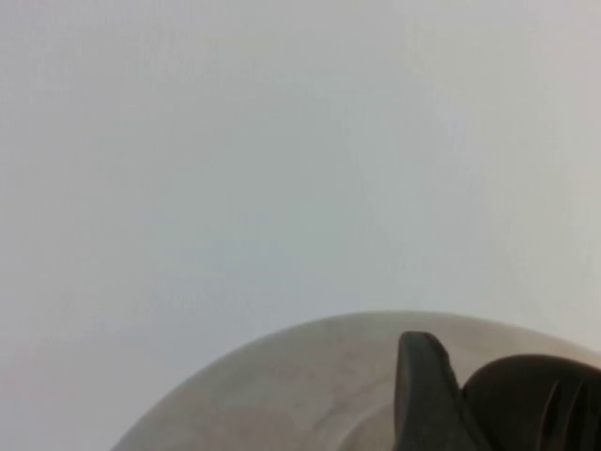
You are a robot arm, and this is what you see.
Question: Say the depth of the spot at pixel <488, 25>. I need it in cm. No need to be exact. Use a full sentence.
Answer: The z-distance from the camera to the spot at pixel <488, 25> is 31 centimeters.

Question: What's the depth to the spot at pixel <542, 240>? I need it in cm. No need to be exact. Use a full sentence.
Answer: From where the picture was taken, the spot at pixel <542, 240> is about 39 centimeters away.

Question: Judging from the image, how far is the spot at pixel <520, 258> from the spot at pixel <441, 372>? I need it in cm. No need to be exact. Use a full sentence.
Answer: Between the spot at pixel <520, 258> and the spot at pixel <441, 372>, the distance is 31 centimeters.

